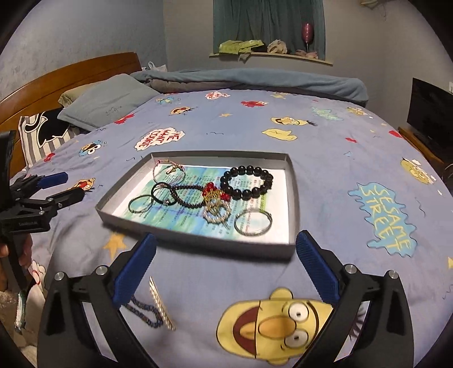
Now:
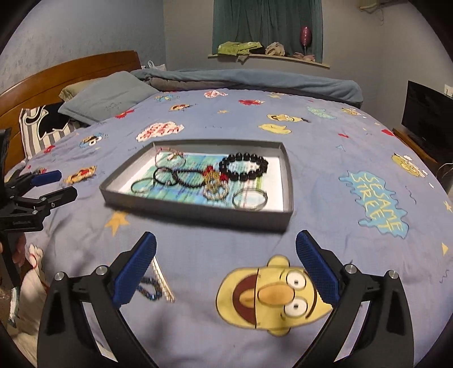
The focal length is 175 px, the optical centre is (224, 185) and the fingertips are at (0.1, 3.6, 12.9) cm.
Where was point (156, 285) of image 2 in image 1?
[157, 313]
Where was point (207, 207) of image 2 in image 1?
[206, 238]
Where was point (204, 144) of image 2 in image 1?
[204, 156]
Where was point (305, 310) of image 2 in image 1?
[306, 341]
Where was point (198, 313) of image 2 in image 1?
[199, 342]
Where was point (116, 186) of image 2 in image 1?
[113, 204]
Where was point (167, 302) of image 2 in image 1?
[168, 330]
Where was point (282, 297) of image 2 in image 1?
[283, 329]
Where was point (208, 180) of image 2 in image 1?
[208, 200]
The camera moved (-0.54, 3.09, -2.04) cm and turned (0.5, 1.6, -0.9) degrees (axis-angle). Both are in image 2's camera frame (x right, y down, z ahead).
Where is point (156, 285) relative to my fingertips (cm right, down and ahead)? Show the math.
Same point in image 1: (157, 313)
Lens distortion: too large to triangulate
Depth by eye ~ 16.3 cm
Right of the camera ~ -7.6 cm
Down from the camera ~ 11.3 cm
Offset = (right, down, depth) - fingertips = (-7.6, 11.3, 16.3) - (0.1, 3.6, 12.9) = (-7.7, 7.7, 3.4) cm
Would closing now pinch that exact spot? no
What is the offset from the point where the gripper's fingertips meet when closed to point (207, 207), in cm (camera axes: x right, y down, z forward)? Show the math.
Same point in image 1: (206, 238)
Lens distortion: small
Without the rotation = (206, 238) rotated by (-0.5, -1.6, 0.9) degrees = (200, 240)
Disparity in y = 240 - 207 = 33 px
Pixels from centre = 240 - 185 = 55 px
Depth = (focal length * move down - pixels from centre * move ahead) / disparity = (175 * 3.09 - 55 * (-2.04)) / 33 = (540.75 - (-112.2)) / 33 = 652.95 / 33 = 19.8 cm
Right of the camera = (x - centre x) * depth / focal length = (207 - 224) * 19.8 / 175 = -1.9 cm
Down from the camera = (y - centre y) * depth / focal length = (207 - 185) * 19.8 / 175 = 2.5 cm
Offset = (right, down, depth) - fingertips = (-1.9, 2.5, 19.8) - (0.1, 3.6, 12.9) = (-2.0, -1.1, 6.9) cm
Would closing now pinch that exact spot? no
